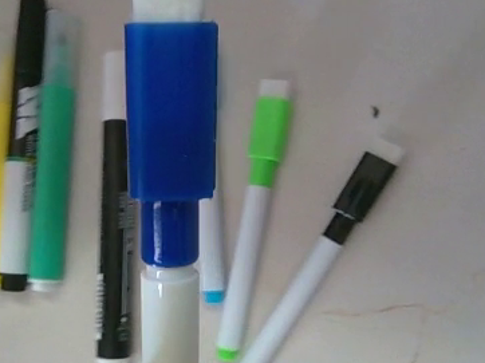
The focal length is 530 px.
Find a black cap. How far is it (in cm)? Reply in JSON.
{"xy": [31, 4], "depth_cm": 25.4}
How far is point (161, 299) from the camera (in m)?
0.08
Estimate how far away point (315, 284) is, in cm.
20.6
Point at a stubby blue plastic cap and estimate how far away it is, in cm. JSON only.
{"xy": [172, 56], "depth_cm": 6.8}
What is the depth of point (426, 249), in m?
0.19
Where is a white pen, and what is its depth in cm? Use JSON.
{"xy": [377, 165], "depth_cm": 19.0}
